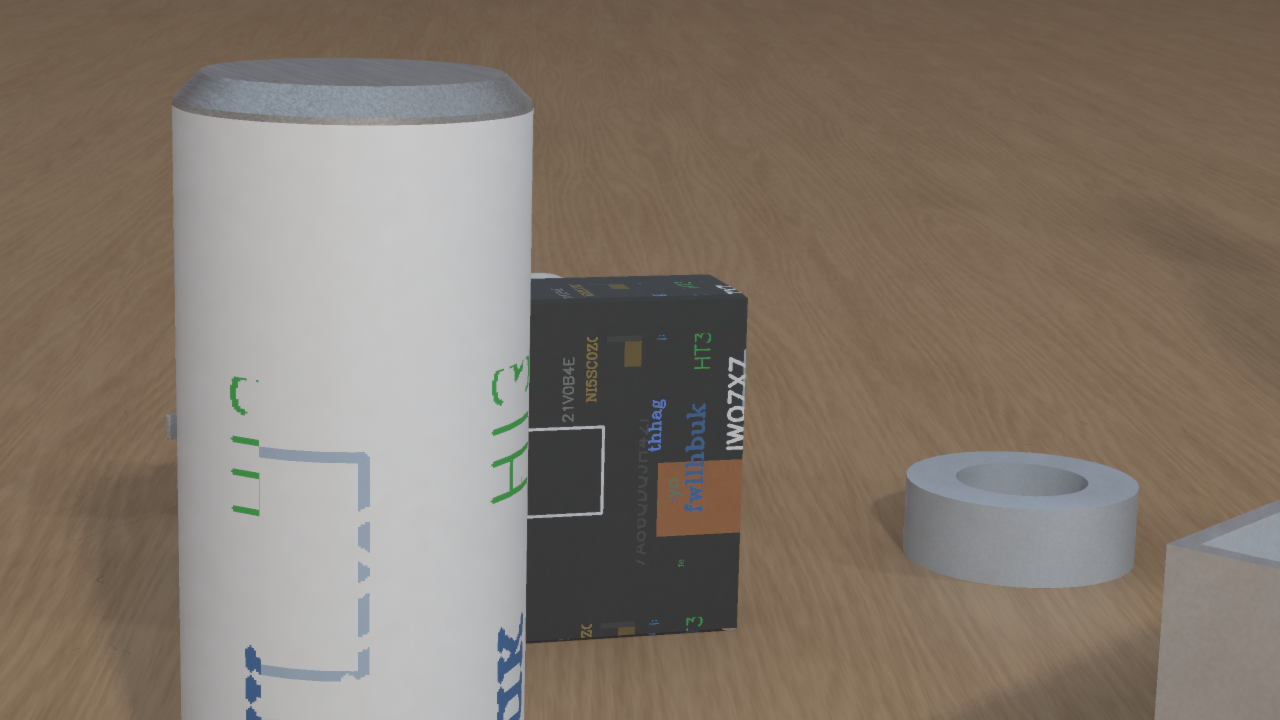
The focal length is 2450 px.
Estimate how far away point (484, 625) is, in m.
0.363
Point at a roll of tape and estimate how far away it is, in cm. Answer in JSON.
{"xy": [1020, 527], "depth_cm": 57.0}
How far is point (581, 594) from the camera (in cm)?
52.4
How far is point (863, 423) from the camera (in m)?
0.734
